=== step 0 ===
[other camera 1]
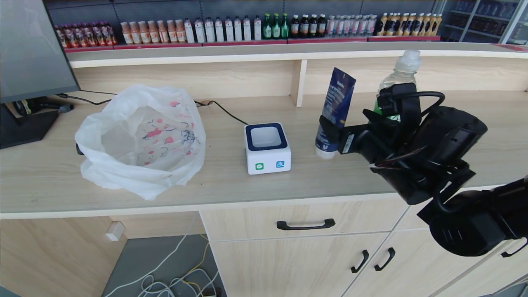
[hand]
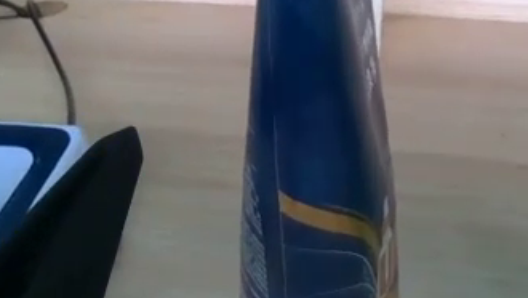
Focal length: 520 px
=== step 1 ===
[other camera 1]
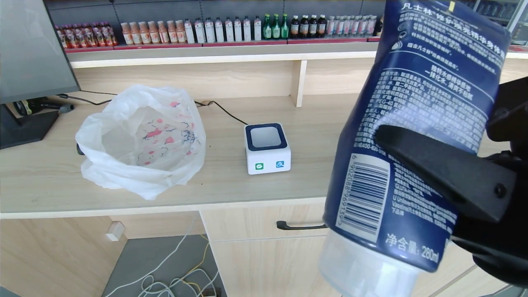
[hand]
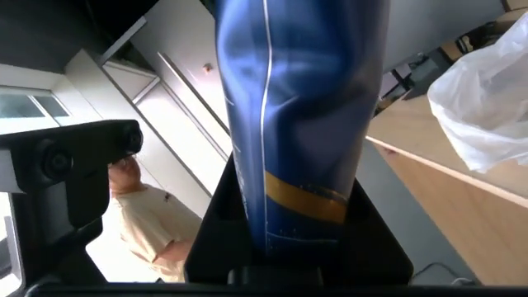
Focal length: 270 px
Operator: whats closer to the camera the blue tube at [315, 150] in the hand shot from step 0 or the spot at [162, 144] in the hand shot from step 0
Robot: The blue tube at [315, 150] in the hand shot from step 0
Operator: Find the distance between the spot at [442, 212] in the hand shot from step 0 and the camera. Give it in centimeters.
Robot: 27.2 cm
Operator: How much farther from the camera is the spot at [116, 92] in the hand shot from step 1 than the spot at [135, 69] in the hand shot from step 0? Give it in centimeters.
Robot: 170.8 cm
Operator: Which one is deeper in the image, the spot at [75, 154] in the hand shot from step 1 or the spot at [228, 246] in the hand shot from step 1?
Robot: The spot at [75, 154] in the hand shot from step 1
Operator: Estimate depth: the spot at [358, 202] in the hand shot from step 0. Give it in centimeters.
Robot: 11.5 cm
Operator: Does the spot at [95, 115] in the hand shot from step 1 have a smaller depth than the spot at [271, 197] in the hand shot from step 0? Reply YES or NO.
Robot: NO
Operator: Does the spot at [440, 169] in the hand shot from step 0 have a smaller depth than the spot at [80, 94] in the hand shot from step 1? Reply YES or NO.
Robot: YES
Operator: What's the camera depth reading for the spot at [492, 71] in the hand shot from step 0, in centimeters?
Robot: 38.1 cm
